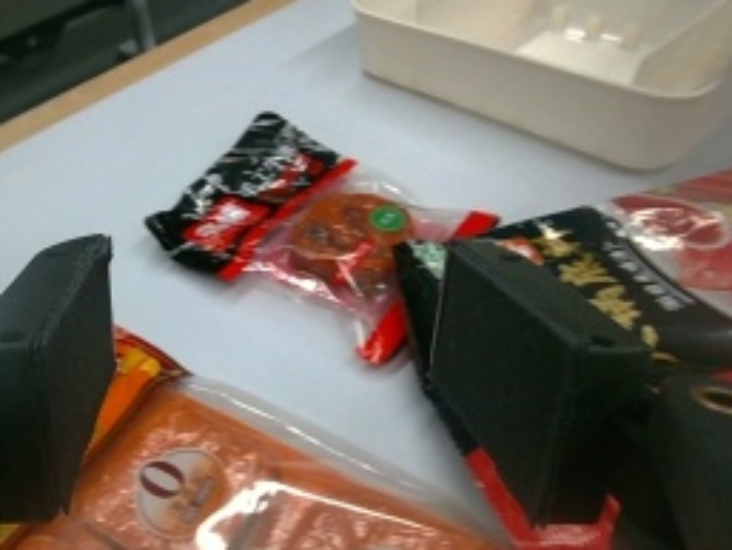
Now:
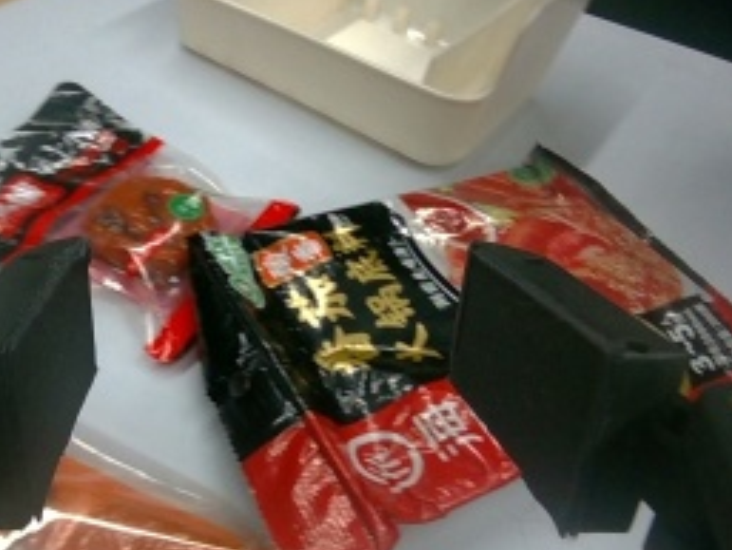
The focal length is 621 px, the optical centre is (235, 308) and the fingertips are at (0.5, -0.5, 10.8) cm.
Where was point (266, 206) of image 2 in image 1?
[465, 216]
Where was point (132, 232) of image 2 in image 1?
[337, 243]
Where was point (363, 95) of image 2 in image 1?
[558, 104]
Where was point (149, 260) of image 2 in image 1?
[356, 269]
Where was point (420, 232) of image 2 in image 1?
[639, 234]
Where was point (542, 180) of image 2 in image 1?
out of view
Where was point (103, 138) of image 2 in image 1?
[300, 161]
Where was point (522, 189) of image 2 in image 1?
out of view
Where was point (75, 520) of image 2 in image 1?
[311, 499]
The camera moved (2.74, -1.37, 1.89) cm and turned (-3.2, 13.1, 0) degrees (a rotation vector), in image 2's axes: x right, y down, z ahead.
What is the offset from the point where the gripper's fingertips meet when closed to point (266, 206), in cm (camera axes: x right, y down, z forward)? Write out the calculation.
Same point in image 1: (465, 216)
Lens distortion: small
Without the rotation = (465, 216) rotated by (3.2, -13.1, 0) degrees = (315, 186)
Disparity in x = 315 - 266 = 49 px
Pixels from centre = 315 - 235 = 80 px
Depth = (focal length * move right - pixels from centre * move ahead) / disparity = (621 * 2.74 - 80 * 1.89) / 49 = (1701.54 - 151.2) / 49 = 1550.34 / 49 = 31.6 cm
Right of the camera = (x - centre x) * depth / focal length = (266 - 235) * 31.6 / 621 = 1.6 cm
Down from the camera = (y - centre y) * depth / focal length = (206 - 308) * 31.6 / 621 = -5.2 cm
From the fingertips = (right, down, depth) - fingertips = (1.6, -5.2, 31.6) - (0.5, -0.5, 10.8) = (1.1, -4.7, 20.8) cm
Between the fingers? no
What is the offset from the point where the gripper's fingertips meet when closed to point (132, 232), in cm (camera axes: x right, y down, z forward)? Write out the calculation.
Same point in image 1: (337, 243)
Lens distortion: small
Without the rotation = (337, 243) rotated by (3.2, -13.1, 0) degrees = (194, 208)
Disparity in x = 194 - 132 = 62 px
Pixels from centre = 194 - 235 = -41 px
Depth = (focal length * move right - pixels from centre * move ahead) / disparity = (621 * 2.74 - (-41) * 1.89) / 62 = (1701.54 - (-77.49)) / 62 = 1779.03 / 62 = 28.7 cm
Right of the camera = (x - centre x) * depth / focal length = (132 - 235) * 28.7 / 621 = -4.8 cm
Down from the camera = (y - centre y) * depth / focal length = (232 - 308) * 28.7 / 621 = -3.5 cm
From the fingertips = (right, down, depth) - fingertips = (-4.8, -3.5, 28.7) - (0.5, -0.5, 10.8) = (-5.3, -3.0, 17.9) cm
Between the fingers? no
